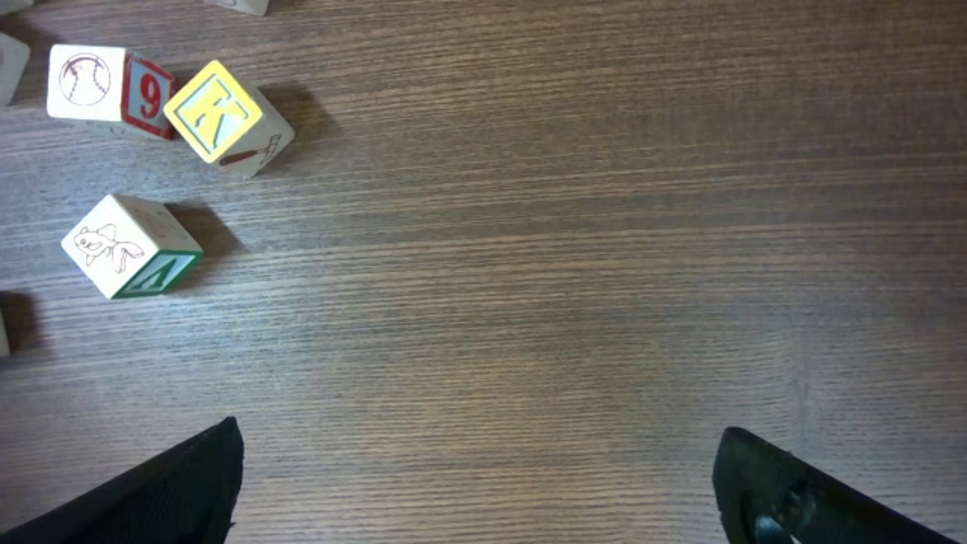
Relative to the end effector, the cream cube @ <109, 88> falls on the left.
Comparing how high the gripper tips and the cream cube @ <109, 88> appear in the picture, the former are lower.
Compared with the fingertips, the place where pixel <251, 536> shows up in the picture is lower.
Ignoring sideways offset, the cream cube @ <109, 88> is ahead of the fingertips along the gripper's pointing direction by 13.0 cm.
